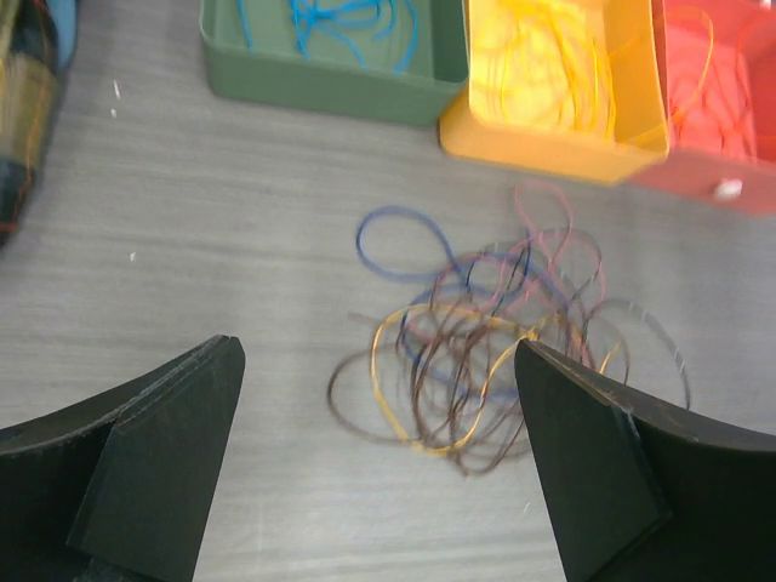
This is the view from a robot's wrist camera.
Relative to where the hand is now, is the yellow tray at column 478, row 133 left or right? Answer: Right.
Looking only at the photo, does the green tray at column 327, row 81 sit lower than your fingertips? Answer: No.
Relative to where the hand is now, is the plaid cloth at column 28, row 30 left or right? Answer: Left.
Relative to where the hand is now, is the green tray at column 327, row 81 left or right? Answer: Left.
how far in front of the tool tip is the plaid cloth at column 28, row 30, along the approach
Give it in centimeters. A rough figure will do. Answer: 20 centimeters.
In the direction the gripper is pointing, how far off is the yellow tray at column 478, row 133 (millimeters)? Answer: 235 millimeters.
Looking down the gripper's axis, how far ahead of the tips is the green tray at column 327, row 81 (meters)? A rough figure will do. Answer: 0.24 meters.
